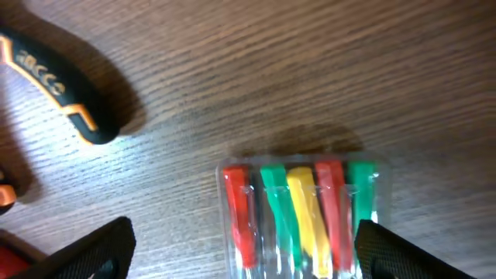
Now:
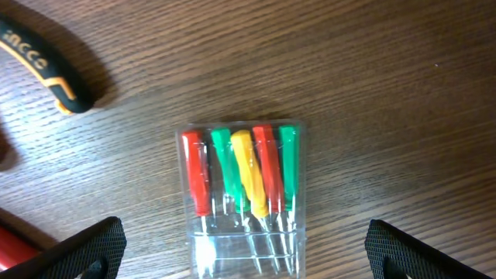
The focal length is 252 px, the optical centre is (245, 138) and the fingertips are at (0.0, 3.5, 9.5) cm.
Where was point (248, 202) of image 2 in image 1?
[310, 260]
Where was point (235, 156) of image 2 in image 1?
[293, 204]
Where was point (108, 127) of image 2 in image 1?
[137, 157]
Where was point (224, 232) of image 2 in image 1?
out of view
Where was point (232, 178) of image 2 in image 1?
[288, 232]
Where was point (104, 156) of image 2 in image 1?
[132, 191]
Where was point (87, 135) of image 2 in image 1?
[114, 166]
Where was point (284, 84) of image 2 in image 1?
[355, 105]
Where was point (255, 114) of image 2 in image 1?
[316, 143]
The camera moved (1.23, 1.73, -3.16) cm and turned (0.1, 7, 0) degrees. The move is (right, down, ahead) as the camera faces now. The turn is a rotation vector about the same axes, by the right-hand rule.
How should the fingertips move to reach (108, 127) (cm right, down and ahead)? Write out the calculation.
Match in image 1: (137, 157)
Lens distortion: small
Without the rotation = (137, 157) rotated by (-0.1, -7, 0) degrees = (98, 159)
Parallax in y = 159 - 127 = 32 px
Pixels from centre = 159 - 138 = 21 px
Depth = (focal length · move down - pixels from centre · move ahead) / parallax = (252 · 1.73 - 21 · (-3.16)) / 32 = (435.96 - (-66.36)) / 32 = 502.32 / 32 = 15.7 cm
Right of the camera = (x - centre x) · depth / focal length = (108 - 245) · 15.7 / 252 = -8.5 cm
Down from the camera = (y - centre y) · depth / focal length = (127 - 138) · 15.7 / 252 = -0.7 cm
From the fingertips = (right, down, depth) - fingertips = (-8.5, -0.7, 15.7) - (0.0, 3.5, 9.5) = (-8.5, -4.2, 6.2) cm
Would the fingertips close on that exact spot? no
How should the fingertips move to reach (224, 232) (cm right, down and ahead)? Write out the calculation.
Match in image 1: out of view, so can't triangulate
Estimated depth ≈ 16.8 cm
Right of the camera = (x - centre x) · depth / focal length = (224 - 245) · 16.8 / 252 = -1.4 cm
Down from the camera = (y - centre y) · depth / focal length = (232 - 138) · 16.8 / 252 = 6.3 cm
From the fingertips = (right, down, depth) - fingertips = (-1.4, 6.3, 16.8) - (0.0, 3.5, 9.5) = (-1.4, 2.8, 7.3) cm
Would the fingertips close on that exact spot? no
